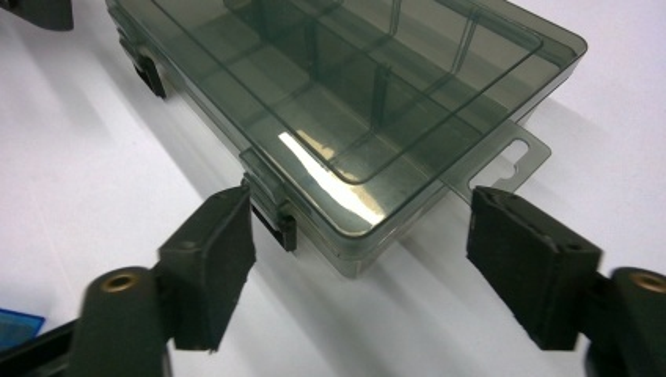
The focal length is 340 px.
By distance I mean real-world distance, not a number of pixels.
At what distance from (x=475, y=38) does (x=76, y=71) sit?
0.23 meters

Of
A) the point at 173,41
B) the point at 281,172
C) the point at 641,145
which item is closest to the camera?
the point at 281,172

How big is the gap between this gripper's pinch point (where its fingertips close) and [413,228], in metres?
0.04

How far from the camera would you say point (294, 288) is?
135mm

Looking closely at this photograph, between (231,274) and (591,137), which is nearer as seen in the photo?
(231,274)

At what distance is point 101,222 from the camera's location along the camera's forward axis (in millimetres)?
152

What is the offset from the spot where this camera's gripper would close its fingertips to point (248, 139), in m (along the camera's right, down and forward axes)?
(-0.038, -0.024, 0.006)

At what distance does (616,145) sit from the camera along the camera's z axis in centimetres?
16.7

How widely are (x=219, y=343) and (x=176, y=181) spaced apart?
4.40 inches

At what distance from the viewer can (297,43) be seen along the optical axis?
184mm

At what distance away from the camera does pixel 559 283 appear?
0.215ft

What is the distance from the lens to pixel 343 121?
0.584 feet

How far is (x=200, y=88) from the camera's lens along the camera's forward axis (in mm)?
131

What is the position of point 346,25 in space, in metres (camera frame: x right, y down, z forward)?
(0.009, -0.105, 0.221)

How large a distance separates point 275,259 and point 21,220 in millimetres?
119

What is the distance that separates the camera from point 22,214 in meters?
0.15

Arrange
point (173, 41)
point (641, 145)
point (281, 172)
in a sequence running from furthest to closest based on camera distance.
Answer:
point (641, 145)
point (173, 41)
point (281, 172)

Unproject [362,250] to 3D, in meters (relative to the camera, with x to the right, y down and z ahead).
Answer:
(0.009, 0.019, 0.102)

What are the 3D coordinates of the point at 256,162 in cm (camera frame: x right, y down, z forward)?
(-2.6, -0.9, 11.6)

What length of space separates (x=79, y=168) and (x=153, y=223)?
5.5cm

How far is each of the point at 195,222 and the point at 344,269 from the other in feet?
0.23

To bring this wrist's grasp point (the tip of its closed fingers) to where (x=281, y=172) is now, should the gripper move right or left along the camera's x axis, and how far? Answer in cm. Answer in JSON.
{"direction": "left", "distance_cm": 2.5}

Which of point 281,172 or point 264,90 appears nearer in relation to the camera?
point 281,172

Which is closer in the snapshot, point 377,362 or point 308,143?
point 377,362

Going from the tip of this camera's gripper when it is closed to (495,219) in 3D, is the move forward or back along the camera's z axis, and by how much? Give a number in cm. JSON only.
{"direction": "back", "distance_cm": 2.9}

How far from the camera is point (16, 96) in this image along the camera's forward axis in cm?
19.5
